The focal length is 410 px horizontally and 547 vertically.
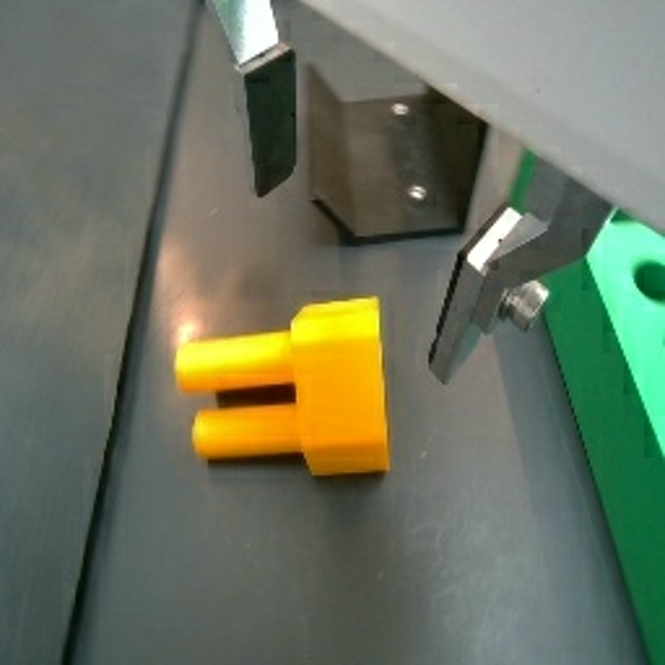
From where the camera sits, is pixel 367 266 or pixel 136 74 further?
pixel 136 74

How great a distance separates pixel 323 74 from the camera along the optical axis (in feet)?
1.243

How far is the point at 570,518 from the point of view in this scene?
0.658 feet

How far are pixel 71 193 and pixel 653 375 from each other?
32.6 centimetres

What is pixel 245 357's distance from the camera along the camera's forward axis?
19.3 cm

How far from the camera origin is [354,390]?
183 millimetres

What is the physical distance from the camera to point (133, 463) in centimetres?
22.4

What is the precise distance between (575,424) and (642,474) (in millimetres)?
48

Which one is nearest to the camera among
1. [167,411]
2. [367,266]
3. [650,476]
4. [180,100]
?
[650,476]

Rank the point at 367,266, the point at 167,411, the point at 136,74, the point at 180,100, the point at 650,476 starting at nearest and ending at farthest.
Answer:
1. the point at 650,476
2. the point at 167,411
3. the point at 367,266
4. the point at 136,74
5. the point at 180,100

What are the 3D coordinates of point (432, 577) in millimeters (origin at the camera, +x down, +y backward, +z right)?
(87, -193, 51)

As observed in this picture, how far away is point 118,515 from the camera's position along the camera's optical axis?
21.2cm

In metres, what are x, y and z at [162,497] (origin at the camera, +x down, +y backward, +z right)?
(0.065, -0.215, -0.086)

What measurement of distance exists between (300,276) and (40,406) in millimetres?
157

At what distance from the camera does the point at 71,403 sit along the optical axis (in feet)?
0.702

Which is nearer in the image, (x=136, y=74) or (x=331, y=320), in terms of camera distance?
(x=331, y=320)

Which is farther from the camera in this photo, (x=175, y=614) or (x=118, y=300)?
(x=118, y=300)

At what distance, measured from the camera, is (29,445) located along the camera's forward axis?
195 millimetres

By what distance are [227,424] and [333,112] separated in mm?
209

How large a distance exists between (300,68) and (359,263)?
0.193 m

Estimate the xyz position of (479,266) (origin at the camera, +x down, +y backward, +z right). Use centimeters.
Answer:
(-1.3, -10.4, 4.0)

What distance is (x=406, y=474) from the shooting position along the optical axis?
0.704 feet
